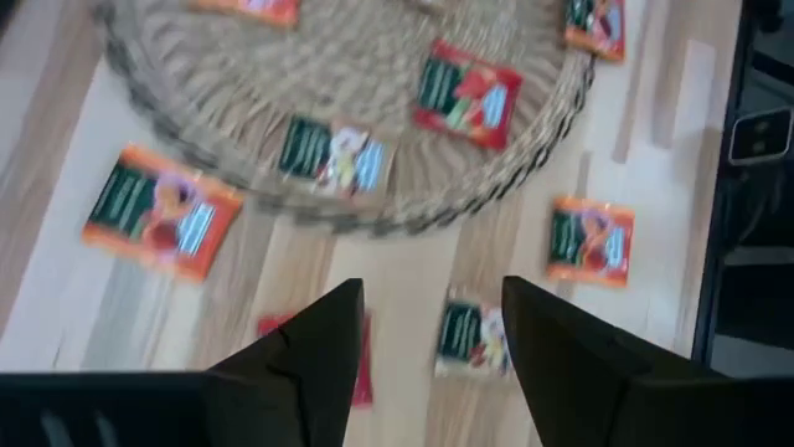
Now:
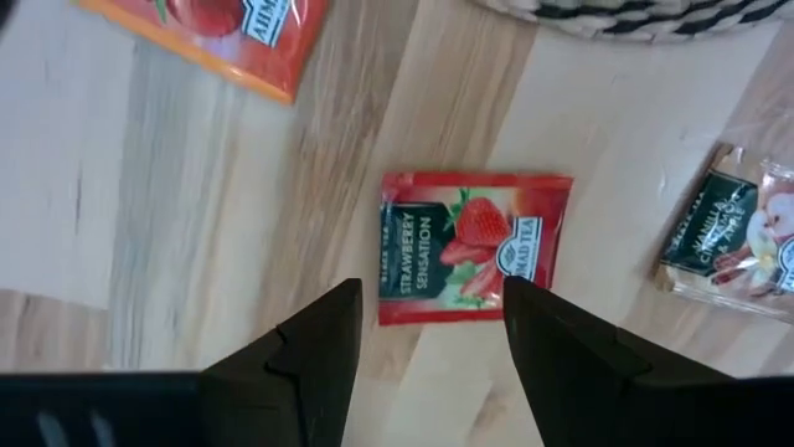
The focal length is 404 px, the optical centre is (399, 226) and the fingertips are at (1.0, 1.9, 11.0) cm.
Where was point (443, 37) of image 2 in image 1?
[287, 248]
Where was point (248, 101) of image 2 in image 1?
[177, 286]
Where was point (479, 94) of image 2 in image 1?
[310, 273]
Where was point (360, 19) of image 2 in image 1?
[241, 245]
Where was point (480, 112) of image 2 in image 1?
[312, 282]
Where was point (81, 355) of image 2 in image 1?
out of view
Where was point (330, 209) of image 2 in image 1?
[225, 346]
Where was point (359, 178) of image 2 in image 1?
[243, 324]
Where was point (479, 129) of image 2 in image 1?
[312, 291]
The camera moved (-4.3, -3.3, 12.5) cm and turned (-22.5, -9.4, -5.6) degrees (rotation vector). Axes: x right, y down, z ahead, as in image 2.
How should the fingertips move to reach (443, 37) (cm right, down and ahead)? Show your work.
Same point in image 1: (287, 248)
Lens distortion: small
Without the rotation = (287, 248) rotated by (22.5, 9.4, 5.6) degrees = (358, 77)
Shift in x = 358 - 443 = -85 px
Pixels from centre = 358 - 399 = -41 px
Depth = (focal length × move right - pixels from centre × move ahead) / shift = (404 × (-4.3) - (-41) × 12.5) / (-85) = (-1737.2 - (-512.5)) / (-85) = -1224.7 / (-85) = 14.4 cm
Right of the camera = (x - centre x) × depth / focal length = (443 - 399) × 14.4 / 404 = 1.6 cm
Down from the camera = (y - centre y) × depth / focal length = (37 - 226) × 14.4 / 404 = -6.7 cm
Offset = (right, down, depth) - fingertips = (1.6, -6.7, 14.4) - (1.0, 1.9, 11.0) = (0.6, -8.6, 3.4) cm
Between the fingers? no
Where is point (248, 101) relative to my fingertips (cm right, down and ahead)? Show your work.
Same point in image 1: (177, 286)
Lens distortion: small
Without the rotation = (177, 286) rotated by (22.5, 9.4, 5.6) degrees = (256, 108)
Shift in x = 256 - 248 = 8 px, too small to triangulate
Estimated depth ≈ 14.0 cm
Right of the camera = (x - centre x) × depth / focal length = (248 - 399) × 14.0 / 404 = -5.2 cm
Down from the camera = (y - centre y) × depth / focal length = (101 - 226) × 14.0 / 404 = -4.3 cm
Offset = (right, down, depth) - fingertips = (-5.2, -4.3, 14.0) - (1.0, 1.9, 11.0) = (-6.2, -6.2, 3.0) cm
Between the fingers? no
